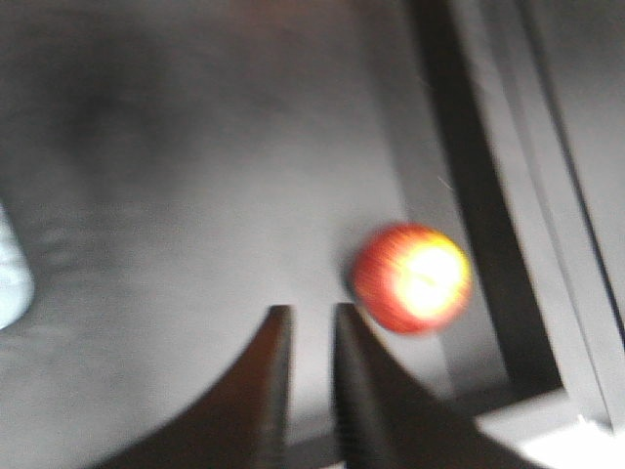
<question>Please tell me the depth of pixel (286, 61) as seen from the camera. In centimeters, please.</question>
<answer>Roughly 40.3 centimeters</answer>
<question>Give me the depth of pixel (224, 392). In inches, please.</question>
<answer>Roughly 3.1 inches</answer>
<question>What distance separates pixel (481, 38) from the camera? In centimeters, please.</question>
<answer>Roughly 35.5 centimeters</answer>
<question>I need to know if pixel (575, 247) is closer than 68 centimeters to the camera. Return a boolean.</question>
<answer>True</answer>
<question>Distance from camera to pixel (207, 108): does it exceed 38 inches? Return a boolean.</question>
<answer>False</answer>
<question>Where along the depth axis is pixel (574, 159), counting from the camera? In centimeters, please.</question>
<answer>Roughly 36.2 centimeters</answer>
